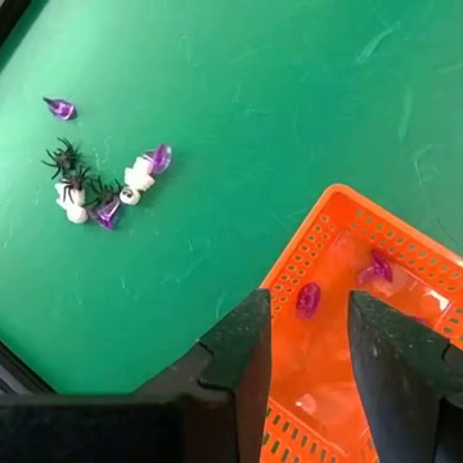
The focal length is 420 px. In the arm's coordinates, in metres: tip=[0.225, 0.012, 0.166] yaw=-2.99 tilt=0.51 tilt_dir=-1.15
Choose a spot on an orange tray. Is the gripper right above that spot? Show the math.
Orange tray: at (404, 278)
Going straight down, the gripper lands at: (327, 299)
Error right in the image ≈ 0.050 m
Error up in the image ≈ 0.014 m
Image right, in the arm's axes = (cos(yaw), sin(yaw)) = (cos(-2.99), sin(-2.99)) = (-0.989, -0.151)
Image up, in the arm's axes = (-sin(yaw), cos(yaw)) = (0.151, -0.989)
Move = error right × image right + error up × image up = 0.050 × (-0.989, -0.151) + 0.014 × (0.151, -0.989) = (-0.047, -0.021) m
Target = tip + move = (0.225, 0.012) + (-0.047, -0.021) = (0.178, -0.009) m
Distance to move = √((-0.047)² + (-0.021)²) = 0.051 m
Lined up (within 0.02 m)? 0.051 ≥ 0.02, so no
